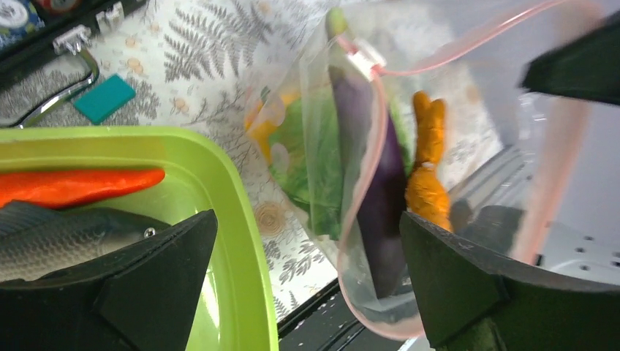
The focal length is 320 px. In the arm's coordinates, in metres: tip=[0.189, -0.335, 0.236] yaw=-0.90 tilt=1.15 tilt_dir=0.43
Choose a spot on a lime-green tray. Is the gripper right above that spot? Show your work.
Lime-green tray: pixel (201, 186)
Where the gripper would land: (212, 234)
Error right in the image: about -0.018 m
Error up in the image: about 0.049 m
Image right, in the arm's axes = (cos(yaw), sin(yaw)) = (cos(-0.90), sin(-0.90)) = (0.622, -0.783)
Image up, in the arm's axes = (-sin(yaw), cos(yaw)) = (0.783, 0.622)
Move = error right * image right + error up * image up = -0.018 * (0.622, -0.783) + 0.049 * (0.783, 0.622) = (0.027, 0.045) m
New position = tip + move = (0.189, -0.335) + (0.027, 0.045) = (0.216, -0.290) m
Distance to move = sqrt(0.027^2 + 0.045^2) = 0.052 m
Lined up (within 0.02 m)? 0.052 >= 0.02, so no
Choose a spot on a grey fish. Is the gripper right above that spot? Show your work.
Grey fish: pixel (50, 239)
Where the gripper would land: (212, 234)
Error right in the image: about -0.131 m
Error up in the image: about -0.009 m
Image right, in the arm's axes = (cos(yaw), sin(yaw)) = (cos(-0.90), sin(-0.90)) = (0.622, -0.783)
Image up, in the arm's axes = (-sin(yaw), cos(yaw)) = (0.783, 0.622)
Move = error right * image right + error up * image up = -0.131 * (0.622, -0.783) + (-0.009) * (0.783, 0.622) = (-0.089, 0.097) m
New position = tip + move = (0.189, -0.335) + (-0.089, 0.097) = (0.100, -0.238) m
Distance to move = sqrt((-0.089)^2 + 0.097^2) = 0.132 m
Lined up (within 0.02 m)? 0.132 >= 0.02, so no
